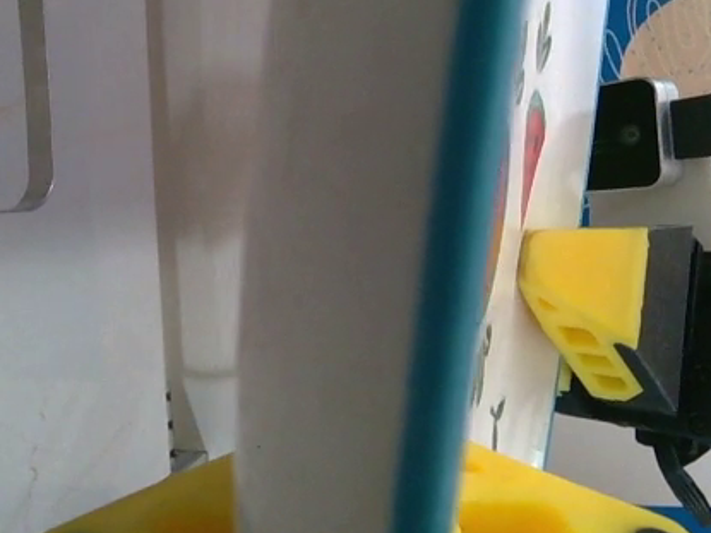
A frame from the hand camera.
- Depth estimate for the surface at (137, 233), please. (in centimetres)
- 61.1 centimetres
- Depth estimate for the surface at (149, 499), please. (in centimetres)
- 7.3 centimetres
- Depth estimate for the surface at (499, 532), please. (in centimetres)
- 7.4 centimetres
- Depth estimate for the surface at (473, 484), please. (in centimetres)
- 7.5 centimetres
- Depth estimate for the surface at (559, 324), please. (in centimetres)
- 19.4 centimetres
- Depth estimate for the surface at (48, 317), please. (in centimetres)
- 48.6 centimetres
